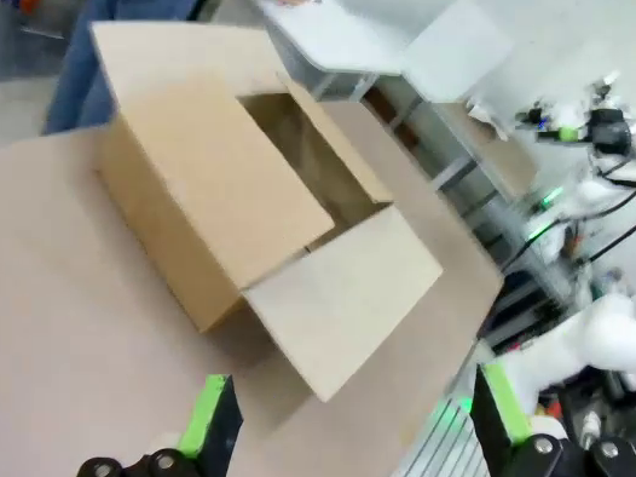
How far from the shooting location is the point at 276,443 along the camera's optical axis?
1.459ft

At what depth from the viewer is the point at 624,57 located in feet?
7.759

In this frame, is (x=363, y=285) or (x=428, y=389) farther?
(x=428, y=389)

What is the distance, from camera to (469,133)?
72.29 inches

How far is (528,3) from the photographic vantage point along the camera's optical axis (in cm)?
261.7

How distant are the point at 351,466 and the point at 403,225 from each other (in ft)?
1.160

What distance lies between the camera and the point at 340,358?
0.441 meters

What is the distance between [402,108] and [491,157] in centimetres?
155.7

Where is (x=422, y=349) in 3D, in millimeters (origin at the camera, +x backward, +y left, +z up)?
(-684, -170, -179)

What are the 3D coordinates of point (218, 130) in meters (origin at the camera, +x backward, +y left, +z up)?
(-0.461, 0.109, 0.118)

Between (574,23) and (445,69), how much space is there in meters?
1.430

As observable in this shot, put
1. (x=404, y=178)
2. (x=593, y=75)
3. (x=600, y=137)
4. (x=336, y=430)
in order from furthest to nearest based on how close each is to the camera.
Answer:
(x=593, y=75)
(x=404, y=178)
(x=600, y=137)
(x=336, y=430)

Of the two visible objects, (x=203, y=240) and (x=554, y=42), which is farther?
(x=554, y=42)

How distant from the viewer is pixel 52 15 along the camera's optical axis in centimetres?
169.1

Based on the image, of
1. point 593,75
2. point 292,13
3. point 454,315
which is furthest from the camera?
point 593,75

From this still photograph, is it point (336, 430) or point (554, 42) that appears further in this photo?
point (554, 42)

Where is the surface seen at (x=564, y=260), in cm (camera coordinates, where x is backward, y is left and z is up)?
(-193.7, -121.6, -10.7)

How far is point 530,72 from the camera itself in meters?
2.795

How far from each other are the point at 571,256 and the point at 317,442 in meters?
1.982

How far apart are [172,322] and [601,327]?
2.420ft

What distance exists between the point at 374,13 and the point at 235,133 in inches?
94.76

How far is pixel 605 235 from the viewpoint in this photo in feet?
8.007

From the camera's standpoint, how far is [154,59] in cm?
49.9
